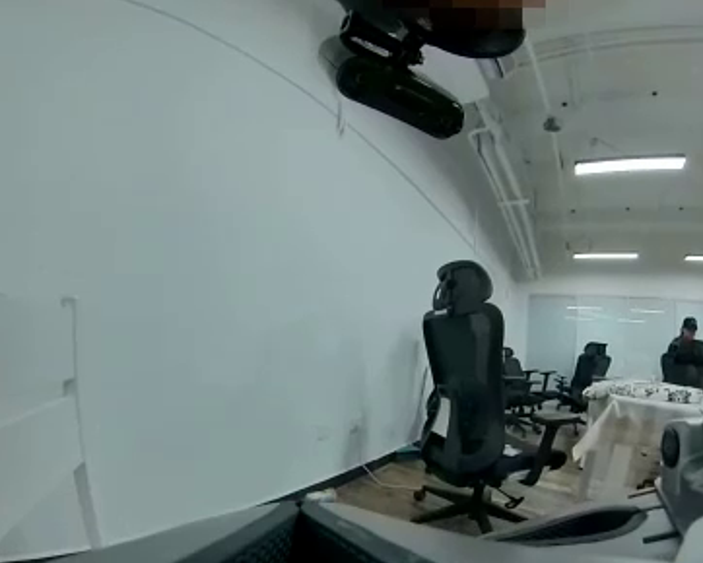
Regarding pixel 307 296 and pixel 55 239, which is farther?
pixel 307 296

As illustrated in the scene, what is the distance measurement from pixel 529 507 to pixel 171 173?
2.202m

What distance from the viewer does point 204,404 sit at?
0.834 meters

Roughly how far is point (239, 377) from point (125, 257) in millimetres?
560

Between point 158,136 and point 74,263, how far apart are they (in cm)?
49.3

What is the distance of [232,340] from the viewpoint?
958 mm

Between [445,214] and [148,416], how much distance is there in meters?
2.666

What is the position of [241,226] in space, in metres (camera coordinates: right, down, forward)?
(-0.392, -0.216, 1.052)

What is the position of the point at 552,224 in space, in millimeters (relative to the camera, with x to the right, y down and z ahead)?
(3650, -1187, 5200)

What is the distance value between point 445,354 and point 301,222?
32.03 inches

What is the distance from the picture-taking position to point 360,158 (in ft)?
5.615

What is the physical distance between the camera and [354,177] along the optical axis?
1.643m

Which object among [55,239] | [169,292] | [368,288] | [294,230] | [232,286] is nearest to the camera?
[55,239]

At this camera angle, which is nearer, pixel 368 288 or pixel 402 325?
pixel 368 288

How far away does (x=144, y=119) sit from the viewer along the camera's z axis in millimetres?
797

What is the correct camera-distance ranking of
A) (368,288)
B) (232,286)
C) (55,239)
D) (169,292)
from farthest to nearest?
(368,288), (232,286), (169,292), (55,239)

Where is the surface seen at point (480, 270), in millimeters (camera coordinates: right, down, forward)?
(458, -50, 1060)

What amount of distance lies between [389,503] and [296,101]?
1993mm

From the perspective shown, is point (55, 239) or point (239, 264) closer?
point (55, 239)

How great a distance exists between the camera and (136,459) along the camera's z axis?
61.5 cm

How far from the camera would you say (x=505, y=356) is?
3682 mm

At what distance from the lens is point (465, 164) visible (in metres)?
3.378

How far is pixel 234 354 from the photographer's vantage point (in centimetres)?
95.7
